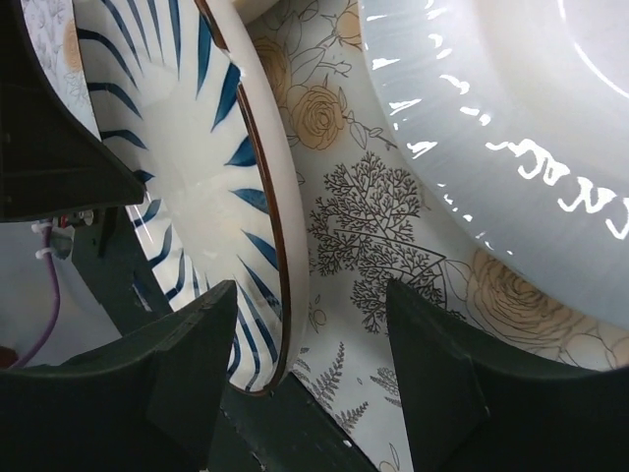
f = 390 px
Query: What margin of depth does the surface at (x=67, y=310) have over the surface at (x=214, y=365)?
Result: 27.4 centimeters
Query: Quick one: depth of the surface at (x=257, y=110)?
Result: 10.3 centimeters
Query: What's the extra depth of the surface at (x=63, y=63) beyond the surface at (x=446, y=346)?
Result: 23.5 centimeters
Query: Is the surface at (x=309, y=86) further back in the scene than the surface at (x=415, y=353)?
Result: yep
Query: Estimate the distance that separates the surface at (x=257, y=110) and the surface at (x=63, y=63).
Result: 31.3 centimeters
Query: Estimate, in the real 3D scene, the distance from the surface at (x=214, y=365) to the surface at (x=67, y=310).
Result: 35.5 centimeters
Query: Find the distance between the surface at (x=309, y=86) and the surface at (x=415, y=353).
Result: 12.0 centimeters
